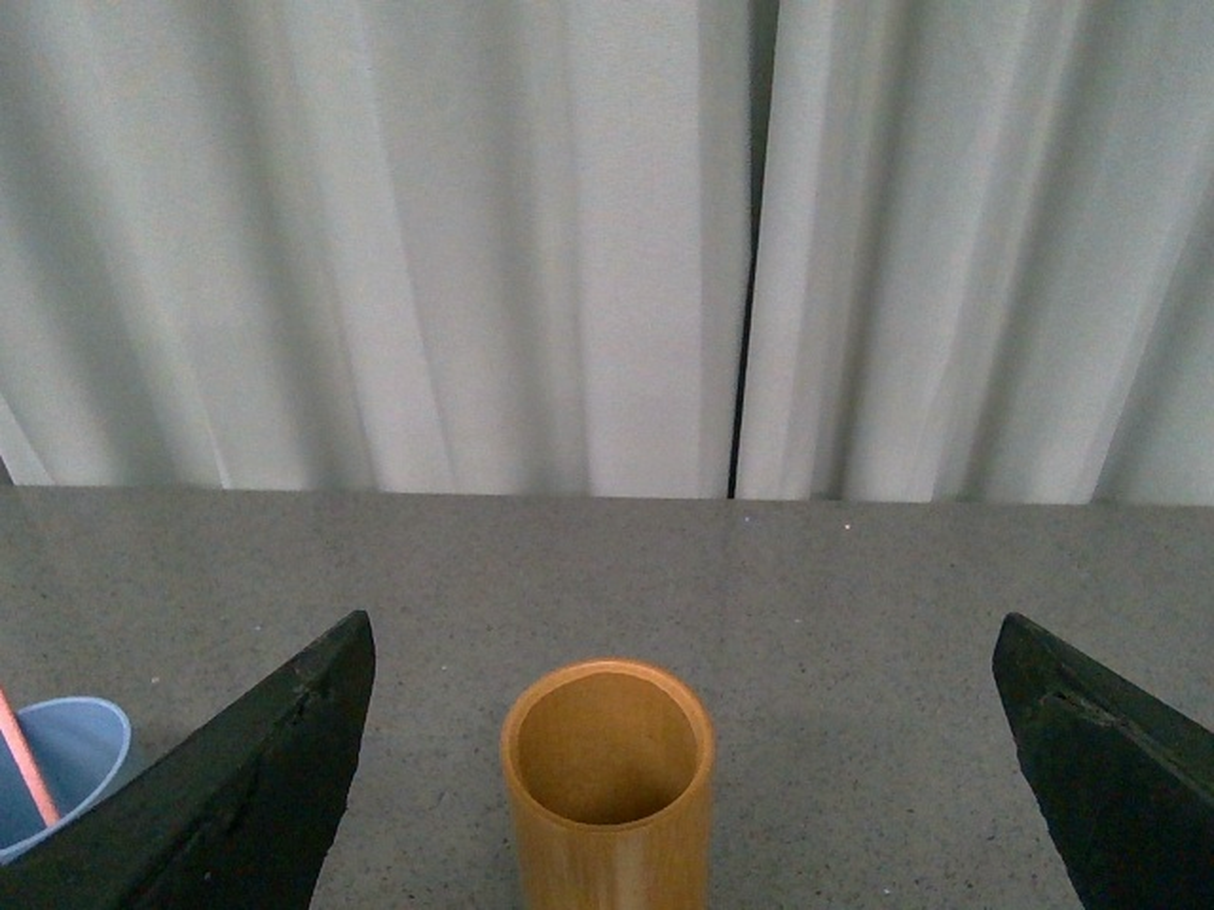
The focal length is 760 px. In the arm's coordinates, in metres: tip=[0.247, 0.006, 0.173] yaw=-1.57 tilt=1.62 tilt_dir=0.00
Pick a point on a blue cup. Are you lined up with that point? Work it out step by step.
Blue cup: pixel (57, 759)
Where the gripper would land if lowered vertically: below the picture
Error right in the picture ≈ -0.260 m
Error up in the picture ≈ 0.159 m
Picture right, in the arm's axes = (cos(yaw), sin(yaw)) = (cos(-1.57), sin(-1.57)) = (0.001, -1.000)
Picture up, in the arm's axes = (-sin(yaw), cos(yaw)) = (1.000, 0.001)
Move = error right · picture right + error up · picture up = -0.260 · (0.001, -1.000) + 0.159 · (1.000, 0.001) = (0.159, 0.260) m
Goal = tip + move = (0.247, 0.006) + (0.159, 0.260) = (0.406, 0.266) m
Distance to move = √(0.159² + 0.260²) = 0.305 m
Lined up (within 0.02 m)? 0.305 ≥ 0.02, so no
